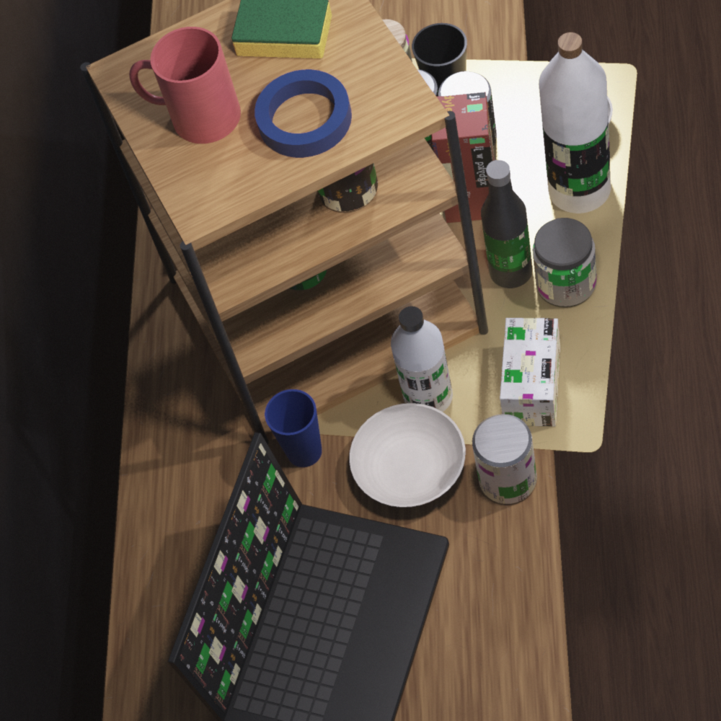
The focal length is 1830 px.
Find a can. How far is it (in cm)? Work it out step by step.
Position in the image: (505, 458)
Endpoints: (475, 464), (533, 453)
Apparent size = sqrt((533 - 475)^2 + (464 - 453)^2) = 59 px
Actual size ≈ 7.3 cm
Distance from the camera = focal length * actual size / apparent size = 1830 * 7.3 / 59 = 226.4 cm
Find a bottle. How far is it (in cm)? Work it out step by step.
Position in the image: (505, 229)
Endpoints: (483, 226), (527, 221)
Apparent size = sqrt((527 - 483)^2 + (226 - 221)^2) = 44 px
Actual size ≈ 5.8 cm
Distance from the camera = focal length * actual size / apparent size = 1830 * 5.8 / 44 = 241.2 cm
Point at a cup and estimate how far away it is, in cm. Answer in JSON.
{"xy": [440, 50], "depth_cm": 263.7}
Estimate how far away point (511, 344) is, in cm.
235.6
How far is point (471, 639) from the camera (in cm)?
223.5
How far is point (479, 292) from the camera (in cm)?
236.5
